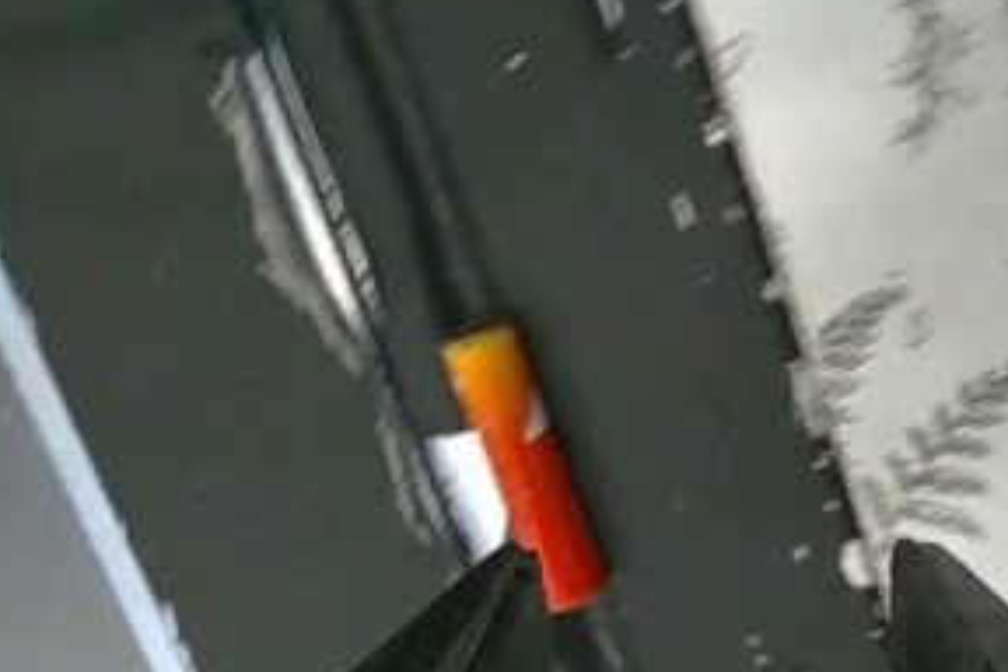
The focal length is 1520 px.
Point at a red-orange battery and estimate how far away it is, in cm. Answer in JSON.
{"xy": [526, 463], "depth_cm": 21.7}
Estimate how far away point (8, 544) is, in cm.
25.7
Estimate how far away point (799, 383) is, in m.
0.209
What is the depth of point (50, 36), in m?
0.218
